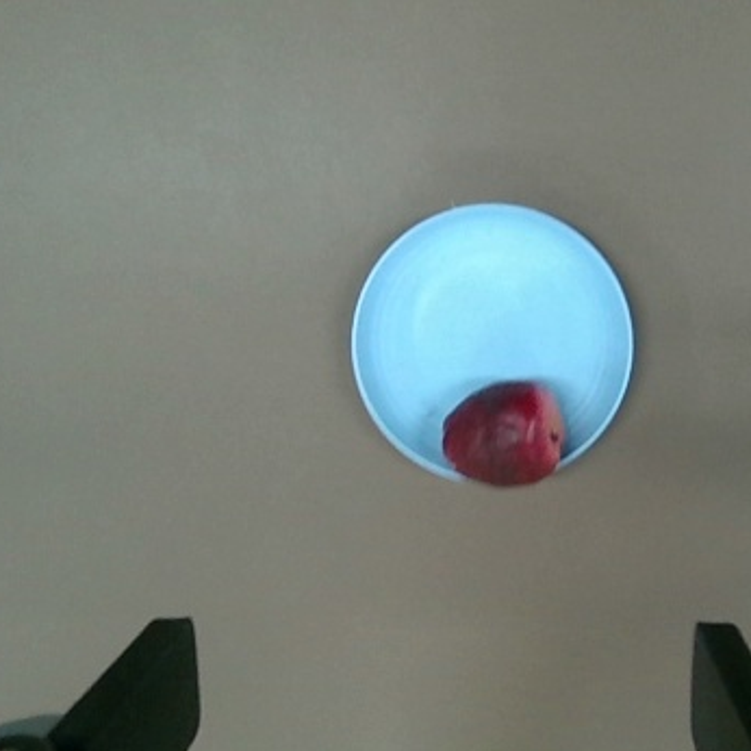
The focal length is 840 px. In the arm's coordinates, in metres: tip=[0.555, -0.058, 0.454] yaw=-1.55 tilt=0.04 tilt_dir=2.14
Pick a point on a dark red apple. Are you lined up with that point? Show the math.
Dark red apple: pixel (502, 437)
Spot straight below the gripper: (505, 372)
Offset right in the image ~ -0.002 m
Offset up in the image ~ -0.038 m
Image right, in the arm's axes = (cos(yaw), sin(yaw)) = (cos(-1.55), sin(-1.55)) = (0.021, -1.000)
Image up, in the arm's axes = (-sin(yaw), cos(yaw)) = (1.000, 0.021)
Move = offset right * image right + offset up * image up = -0.002 * (0.021, -1.000) + (-0.038) * (1.000, 0.021) = (-0.038, 0.001) m
New position = tip + move = (0.555, -0.058) + (-0.038, 0.001) = (0.517, -0.057) m
Length of the move = sqrt((-0.038)**2 + 0.001**2) = 0.038 m
Lined up (within 0.02 m)? 0.038 >= 0.02, so no
